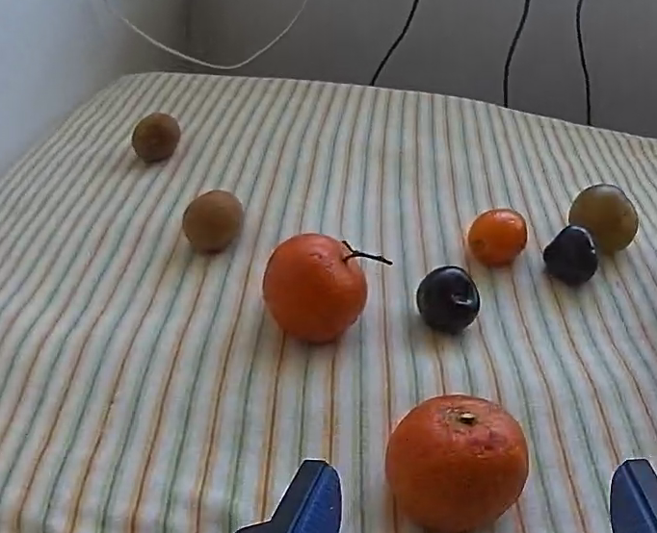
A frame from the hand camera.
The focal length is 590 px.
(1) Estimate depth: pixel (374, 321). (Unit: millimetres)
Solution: 221 millimetres
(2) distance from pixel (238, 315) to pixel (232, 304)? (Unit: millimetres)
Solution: 6 millimetres
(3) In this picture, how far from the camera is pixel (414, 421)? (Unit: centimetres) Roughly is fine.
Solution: 15 centimetres
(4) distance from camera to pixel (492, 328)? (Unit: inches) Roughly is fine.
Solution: 9 inches
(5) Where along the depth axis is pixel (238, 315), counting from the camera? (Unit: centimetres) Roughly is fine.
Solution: 22 centimetres
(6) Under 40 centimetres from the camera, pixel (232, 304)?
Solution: yes
